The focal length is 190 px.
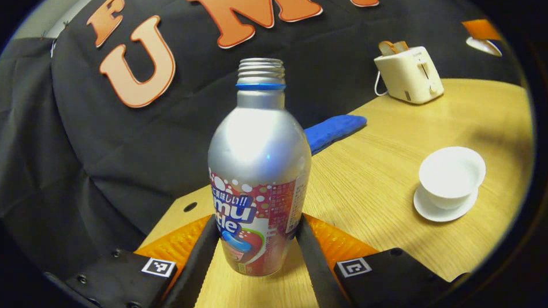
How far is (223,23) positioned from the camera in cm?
38.5

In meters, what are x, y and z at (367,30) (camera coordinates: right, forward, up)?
(0.323, 0.410, 0.441)

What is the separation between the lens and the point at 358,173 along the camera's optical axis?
300 millimetres

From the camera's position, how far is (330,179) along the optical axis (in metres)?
0.332

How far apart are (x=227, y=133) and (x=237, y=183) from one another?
0.099 feet

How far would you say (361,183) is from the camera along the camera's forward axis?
0.900 ft

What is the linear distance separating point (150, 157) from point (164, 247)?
0.584m

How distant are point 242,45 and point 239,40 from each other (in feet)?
0.066

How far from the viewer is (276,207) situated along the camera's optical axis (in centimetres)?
10.1

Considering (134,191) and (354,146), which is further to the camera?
(134,191)

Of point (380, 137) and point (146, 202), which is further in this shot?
point (146, 202)

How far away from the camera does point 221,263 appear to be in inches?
9.33

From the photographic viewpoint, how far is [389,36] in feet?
1.325

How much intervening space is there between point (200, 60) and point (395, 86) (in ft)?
1.944

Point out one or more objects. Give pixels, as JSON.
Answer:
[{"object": "silver water bottle", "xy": [260, 174]}, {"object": "open white teacup", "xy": [452, 174]}]

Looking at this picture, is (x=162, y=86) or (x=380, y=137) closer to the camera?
(x=380, y=137)

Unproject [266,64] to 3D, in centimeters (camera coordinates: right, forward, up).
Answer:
(-0.3, 8.9, 5.5)

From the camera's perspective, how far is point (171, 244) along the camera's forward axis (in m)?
0.090
